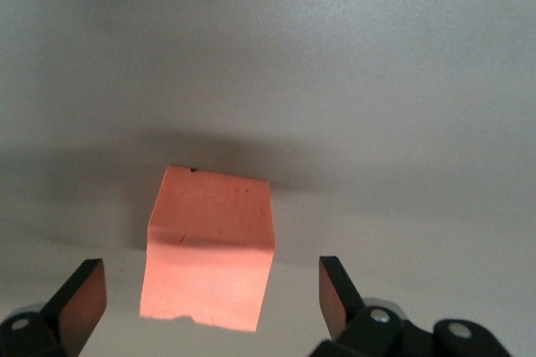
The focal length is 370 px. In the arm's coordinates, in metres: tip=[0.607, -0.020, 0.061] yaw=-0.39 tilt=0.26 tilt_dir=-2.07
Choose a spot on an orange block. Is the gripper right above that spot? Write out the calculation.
Orange block: pixel (208, 254)
Spot straight below the gripper: (215, 246)
Offset right in the picture ≈ -0.003 m
Offset up in the picture ≈ -0.004 m
Picture right, in the arm's axes = (cos(yaw), sin(yaw)) = (cos(-0.39), sin(-0.39)) = (0.925, -0.380)
Picture up, in the arm's axes = (-sin(yaw), cos(yaw)) = (0.380, 0.925)
Move = offset right * picture right + offset up * picture up = -0.003 * (0.925, -0.380) + (-0.004) * (0.380, 0.925) = (-0.004, -0.003) m
Goal = tip + move = (0.607, -0.020) + (-0.004, -0.003) = (0.603, -0.023) m
Length of the move = sqrt((-0.004)^2 + (-0.003)^2) = 0.005 m
Lined up (within 0.02 m)? 0.005 < 0.02, so yes
